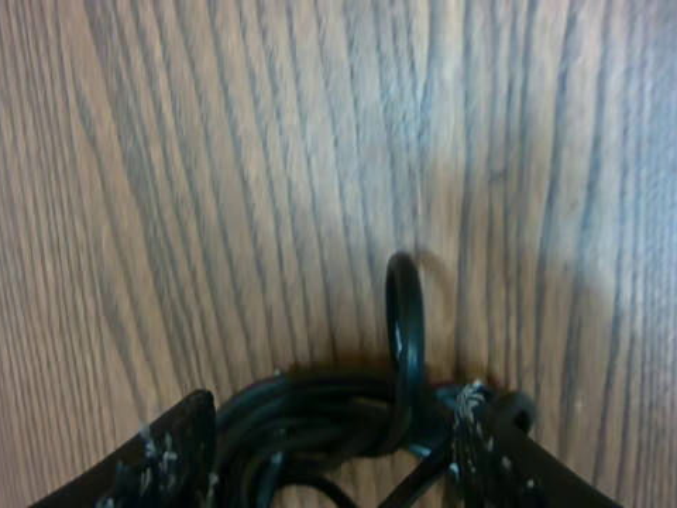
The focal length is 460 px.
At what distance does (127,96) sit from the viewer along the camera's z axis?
0.155m

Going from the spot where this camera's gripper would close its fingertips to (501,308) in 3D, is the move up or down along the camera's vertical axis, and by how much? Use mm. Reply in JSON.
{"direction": "up", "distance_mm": 18}

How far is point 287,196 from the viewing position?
144mm

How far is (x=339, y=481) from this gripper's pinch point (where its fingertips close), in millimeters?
74

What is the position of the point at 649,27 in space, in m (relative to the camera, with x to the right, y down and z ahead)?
(0.076, -0.055, 0.110)

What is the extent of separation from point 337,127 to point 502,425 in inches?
3.67

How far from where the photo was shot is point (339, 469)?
154 mm

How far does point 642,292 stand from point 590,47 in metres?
0.065

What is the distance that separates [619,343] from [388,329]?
0.063 meters

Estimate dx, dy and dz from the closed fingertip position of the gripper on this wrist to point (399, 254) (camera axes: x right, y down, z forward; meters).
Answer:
(0.018, -0.034, 0.036)

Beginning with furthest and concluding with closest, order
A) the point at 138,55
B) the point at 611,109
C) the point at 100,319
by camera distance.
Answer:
the point at 100,319 > the point at 138,55 > the point at 611,109

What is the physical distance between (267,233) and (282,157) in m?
0.025

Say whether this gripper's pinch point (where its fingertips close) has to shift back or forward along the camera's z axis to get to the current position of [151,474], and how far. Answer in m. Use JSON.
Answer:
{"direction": "back", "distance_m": 0.029}

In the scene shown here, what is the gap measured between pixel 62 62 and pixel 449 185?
140mm

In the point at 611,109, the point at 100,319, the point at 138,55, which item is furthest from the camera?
the point at 100,319

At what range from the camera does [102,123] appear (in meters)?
0.160

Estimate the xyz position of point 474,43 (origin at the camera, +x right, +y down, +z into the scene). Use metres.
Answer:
(0.036, -0.056, 0.122)

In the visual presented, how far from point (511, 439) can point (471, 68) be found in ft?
0.310

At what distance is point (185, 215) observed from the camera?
15.6 cm

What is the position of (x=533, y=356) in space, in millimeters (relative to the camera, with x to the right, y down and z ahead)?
(56, 29, 130)

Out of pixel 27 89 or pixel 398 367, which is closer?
pixel 398 367

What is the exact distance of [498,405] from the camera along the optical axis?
13.0cm

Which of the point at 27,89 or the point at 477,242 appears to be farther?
the point at 27,89

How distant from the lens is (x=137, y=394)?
175mm

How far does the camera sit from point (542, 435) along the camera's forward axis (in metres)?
0.133

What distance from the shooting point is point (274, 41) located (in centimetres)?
13.7

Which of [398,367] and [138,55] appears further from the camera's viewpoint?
[138,55]
